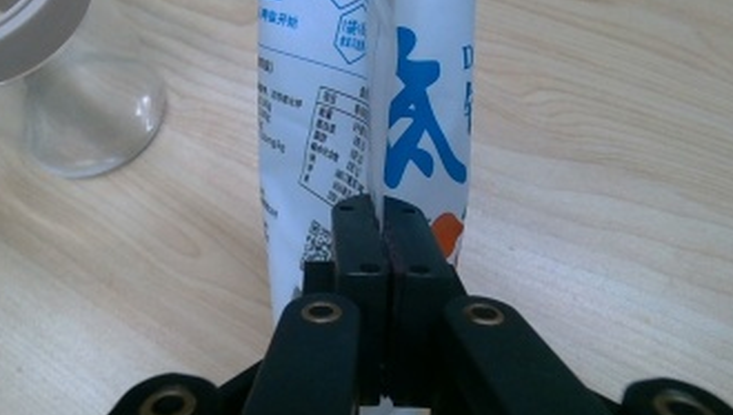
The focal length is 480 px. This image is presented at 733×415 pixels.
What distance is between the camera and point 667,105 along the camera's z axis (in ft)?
0.82

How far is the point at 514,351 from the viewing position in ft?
0.21

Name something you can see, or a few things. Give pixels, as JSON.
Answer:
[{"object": "white pouch", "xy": [363, 87]}]

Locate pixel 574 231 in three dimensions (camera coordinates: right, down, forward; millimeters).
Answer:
(93, 11, 224)

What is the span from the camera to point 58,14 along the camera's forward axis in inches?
6.30

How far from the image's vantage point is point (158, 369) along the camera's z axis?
19.8 cm

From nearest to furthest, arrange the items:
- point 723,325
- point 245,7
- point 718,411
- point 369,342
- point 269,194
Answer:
point 718,411
point 369,342
point 269,194
point 723,325
point 245,7

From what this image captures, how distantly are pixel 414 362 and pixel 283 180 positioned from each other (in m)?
0.08

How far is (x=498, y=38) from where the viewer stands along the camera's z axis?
264 millimetres

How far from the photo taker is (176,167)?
0.767 feet

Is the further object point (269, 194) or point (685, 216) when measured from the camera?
point (685, 216)

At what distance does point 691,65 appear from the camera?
0.26 m

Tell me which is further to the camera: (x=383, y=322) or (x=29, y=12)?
(x=29, y=12)

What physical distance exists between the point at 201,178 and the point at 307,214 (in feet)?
0.36

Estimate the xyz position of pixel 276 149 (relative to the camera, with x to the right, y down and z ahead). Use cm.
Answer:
(-2.7, -1.7, 14.1)

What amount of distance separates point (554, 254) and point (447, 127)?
0.12m

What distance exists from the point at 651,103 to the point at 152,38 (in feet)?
0.87

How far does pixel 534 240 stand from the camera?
222 millimetres
